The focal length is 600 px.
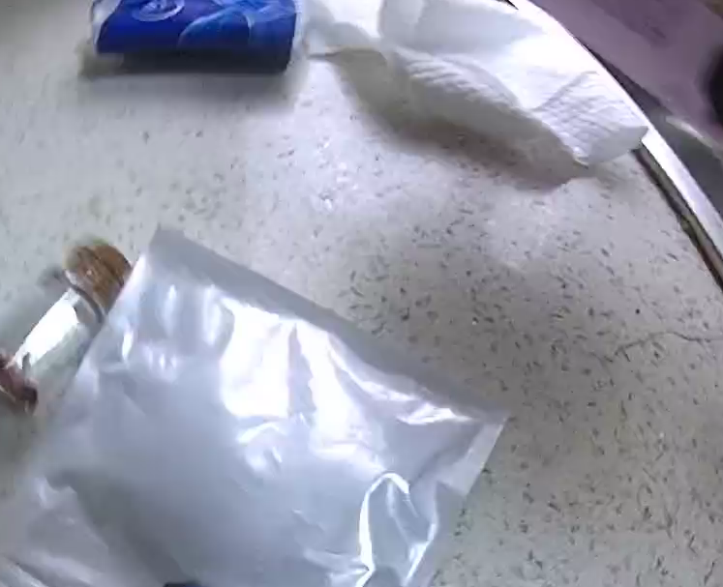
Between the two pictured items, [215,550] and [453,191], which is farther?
[453,191]

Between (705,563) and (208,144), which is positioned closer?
(705,563)

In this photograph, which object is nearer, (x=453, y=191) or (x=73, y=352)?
(x=73, y=352)

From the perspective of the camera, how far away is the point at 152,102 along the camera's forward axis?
17.2cm

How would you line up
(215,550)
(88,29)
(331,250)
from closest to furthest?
(215,550) < (331,250) < (88,29)

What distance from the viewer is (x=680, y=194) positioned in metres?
0.18

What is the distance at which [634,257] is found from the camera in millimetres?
162

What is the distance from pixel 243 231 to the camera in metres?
0.15

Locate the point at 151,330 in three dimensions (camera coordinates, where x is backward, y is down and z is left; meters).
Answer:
(-0.127, 0.007, 0.047)

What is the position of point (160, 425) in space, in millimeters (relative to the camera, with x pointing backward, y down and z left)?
(-115, 27, 42)

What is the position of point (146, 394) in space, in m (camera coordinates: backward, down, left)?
(-0.119, 0.020, 0.046)

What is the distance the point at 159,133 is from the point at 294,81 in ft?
0.15

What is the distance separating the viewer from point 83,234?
14.3cm

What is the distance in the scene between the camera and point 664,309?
15.3 cm

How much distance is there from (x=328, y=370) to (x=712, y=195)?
15.8 cm

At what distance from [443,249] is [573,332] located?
39 millimetres

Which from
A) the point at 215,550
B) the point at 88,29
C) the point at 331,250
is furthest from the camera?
the point at 88,29

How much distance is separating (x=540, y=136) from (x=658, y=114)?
0.07 metres

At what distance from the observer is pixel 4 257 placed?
0.455ft

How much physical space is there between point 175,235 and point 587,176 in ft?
0.41

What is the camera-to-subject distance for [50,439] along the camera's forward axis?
4.47 inches

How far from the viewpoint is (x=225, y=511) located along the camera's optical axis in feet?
0.35

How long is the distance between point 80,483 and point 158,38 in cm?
13.7
